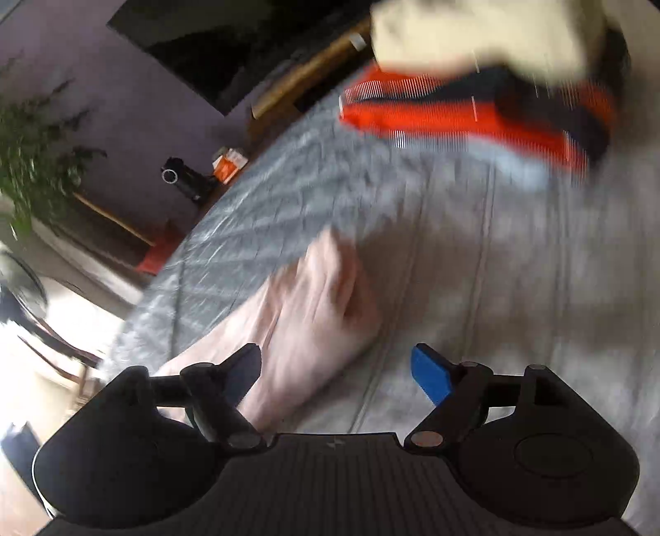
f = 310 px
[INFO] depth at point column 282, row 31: 32 inches
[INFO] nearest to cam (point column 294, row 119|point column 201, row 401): point column 201, row 401
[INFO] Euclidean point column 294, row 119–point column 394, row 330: 37 inches
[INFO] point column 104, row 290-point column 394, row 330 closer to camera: point column 394, row 330
